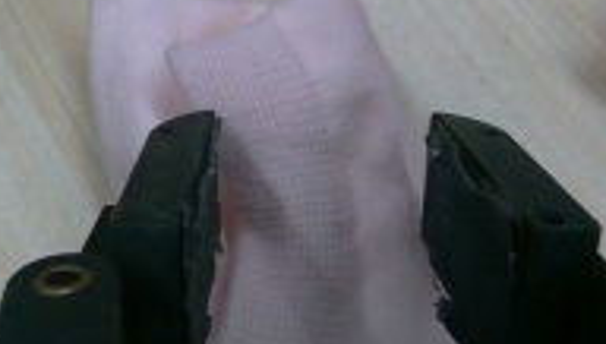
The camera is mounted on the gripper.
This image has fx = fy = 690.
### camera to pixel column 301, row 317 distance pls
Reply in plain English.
101 millimetres, roughly.

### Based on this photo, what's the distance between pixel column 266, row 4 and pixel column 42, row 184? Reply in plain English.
Approximately 57 millimetres.

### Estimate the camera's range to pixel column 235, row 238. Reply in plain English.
Close to 102 millimetres.

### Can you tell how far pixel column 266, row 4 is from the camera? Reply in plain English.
Depth: 137 millimetres.

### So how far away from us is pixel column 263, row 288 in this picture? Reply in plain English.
101 millimetres, roughly.

